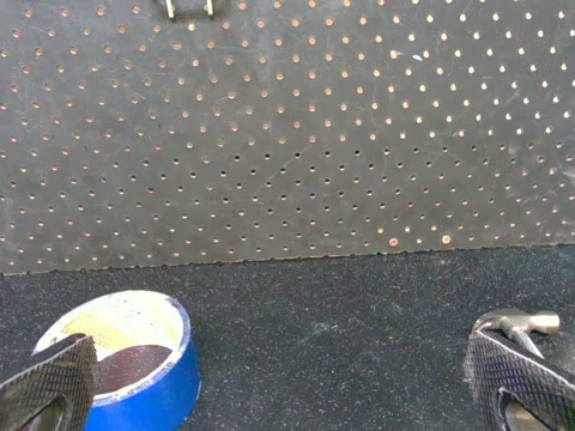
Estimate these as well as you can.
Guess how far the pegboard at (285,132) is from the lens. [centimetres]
~31.9 centimetres
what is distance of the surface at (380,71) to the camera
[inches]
~11.8 inches
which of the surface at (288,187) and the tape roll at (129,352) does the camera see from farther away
the surface at (288,187)
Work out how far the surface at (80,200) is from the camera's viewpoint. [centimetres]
~34.4 centimetres
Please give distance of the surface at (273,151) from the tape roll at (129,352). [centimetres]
~19.1 centimetres
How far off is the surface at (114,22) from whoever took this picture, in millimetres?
~284 millimetres
